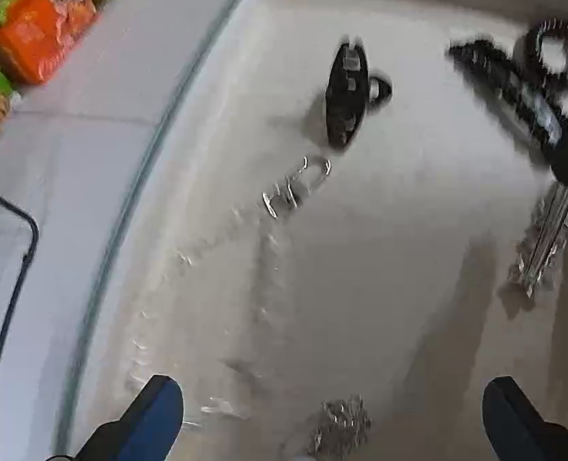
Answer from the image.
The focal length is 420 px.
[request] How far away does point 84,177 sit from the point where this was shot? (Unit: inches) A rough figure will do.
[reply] 36
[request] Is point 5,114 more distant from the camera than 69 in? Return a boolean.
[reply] False
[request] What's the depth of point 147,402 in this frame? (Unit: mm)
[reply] 91
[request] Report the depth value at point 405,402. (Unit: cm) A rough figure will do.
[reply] 13
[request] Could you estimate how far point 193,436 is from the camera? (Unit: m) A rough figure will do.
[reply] 0.13
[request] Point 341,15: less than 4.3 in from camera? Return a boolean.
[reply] False
